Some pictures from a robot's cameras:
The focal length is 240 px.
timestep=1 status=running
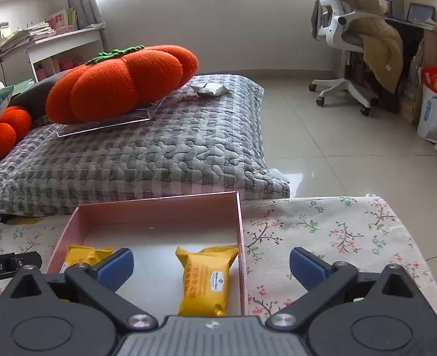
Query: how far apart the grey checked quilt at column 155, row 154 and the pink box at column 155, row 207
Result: Approximately 9.2 centimetres.
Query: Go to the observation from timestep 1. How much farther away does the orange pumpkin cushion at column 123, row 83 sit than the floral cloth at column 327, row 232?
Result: About 9.0 centimetres further away.
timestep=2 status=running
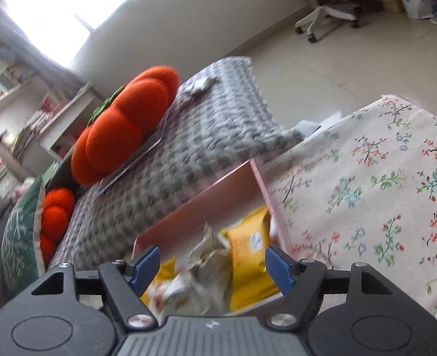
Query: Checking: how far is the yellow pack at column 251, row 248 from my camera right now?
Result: Roughly 24.3 centimetres.
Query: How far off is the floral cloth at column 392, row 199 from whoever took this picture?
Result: 21.6 centimetres.
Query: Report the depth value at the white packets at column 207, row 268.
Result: Its depth is about 24.9 centimetres.
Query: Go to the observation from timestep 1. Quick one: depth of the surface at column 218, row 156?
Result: I'd say 37.2 centimetres.
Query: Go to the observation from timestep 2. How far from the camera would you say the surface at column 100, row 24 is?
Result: About 162.0 centimetres from the camera.
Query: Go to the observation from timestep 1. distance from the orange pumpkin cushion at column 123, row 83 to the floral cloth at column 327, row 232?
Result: Just about 42.3 centimetres.
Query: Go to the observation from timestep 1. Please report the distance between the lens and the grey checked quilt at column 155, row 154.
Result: 37.9 centimetres.
